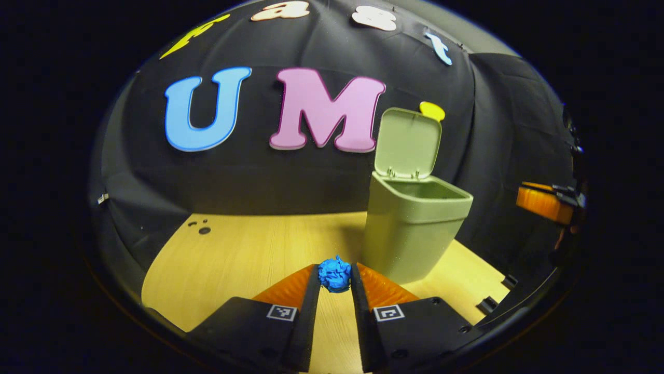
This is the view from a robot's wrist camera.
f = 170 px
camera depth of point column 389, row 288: 3.5 inches
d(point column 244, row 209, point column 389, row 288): 24.7 inches
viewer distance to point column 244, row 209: 23.0 inches
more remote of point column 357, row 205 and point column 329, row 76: Point column 357, row 205
